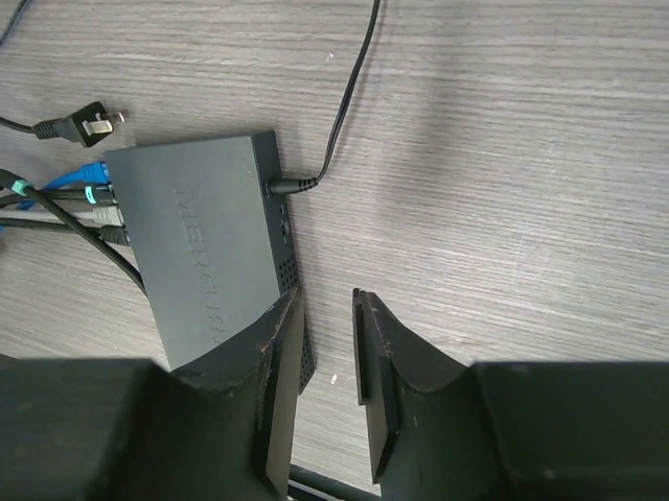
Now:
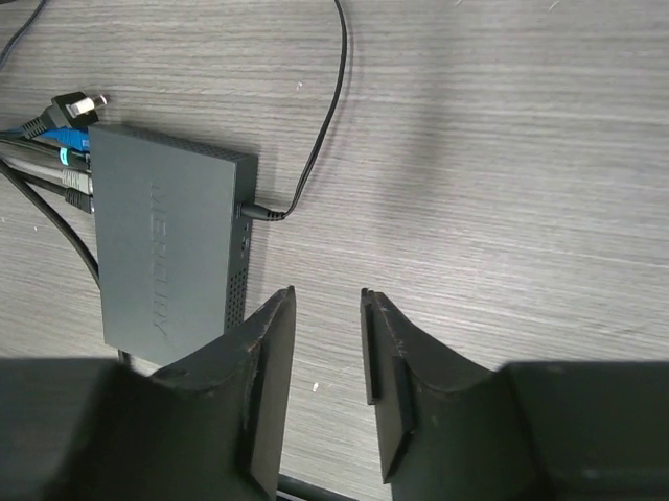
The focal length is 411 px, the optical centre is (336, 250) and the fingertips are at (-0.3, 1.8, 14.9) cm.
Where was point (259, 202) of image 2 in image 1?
[287, 176]
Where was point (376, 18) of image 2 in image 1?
out of view
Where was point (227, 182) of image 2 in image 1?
[247, 160]
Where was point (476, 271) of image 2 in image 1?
[514, 265]
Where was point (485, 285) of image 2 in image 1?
[524, 279]
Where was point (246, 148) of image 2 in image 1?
[267, 126]
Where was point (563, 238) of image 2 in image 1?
[615, 231]
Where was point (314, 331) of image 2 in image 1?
[335, 322]
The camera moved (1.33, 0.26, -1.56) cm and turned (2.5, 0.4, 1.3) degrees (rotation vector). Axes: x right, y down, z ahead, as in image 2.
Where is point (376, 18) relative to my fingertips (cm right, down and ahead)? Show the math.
Match in image 1: out of view, so can't triangulate
Estimated depth ≈ 19.5 cm
Right of the camera = (x − centre x) × depth / focal length = (376 − 336) × 19.5 / 411 = 1.9 cm
Down from the camera = (y − centre y) × depth / focal length = (18 − 250) × 19.5 / 411 = -11.0 cm
From the fingertips = (right, down, depth) − fingertips = (1.9, -11.0, 19.5) − (-0.3, 1.8, 14.9) = (2.2, -12.8, 4.6) cm
Between the fingers? no
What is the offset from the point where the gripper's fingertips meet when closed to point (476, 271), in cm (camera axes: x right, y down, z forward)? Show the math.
Match in image 1: (514, 265)
Lens distortion: small
Without the rotation = (514, 265) rotated by (-2.5, -0.4, -1.3) degrees = (512, 279)
Disparity in x = 512 − 476 = 36 px
Pixels from centre = 512 − 336 = 176 px
Depth = (focal length × move right − pixels from centre × move ahead) / disparity = (411 × 1.33 − 176 × (-1.56)) / 36 = (546.63 − (-274.56)) / 36 = 821.19 / 36 = 22.8 cm
Right of the camera = (x − centre x) × depth / focal length = (476 − 336) × 22.8 / 411 = 7.8 cm
Down from the camera = (y − centre y) × depth / focal length = (271 − 250) × 22.8 / 411 = 1.2 cm
From the fingertips = (right, down, depth) − fingertips = (7.8, 1.2, 22.8) − (-0.3, 1.8, 14.9) = (8.1, -0.6, 7.9) cm
Between the fingers? no
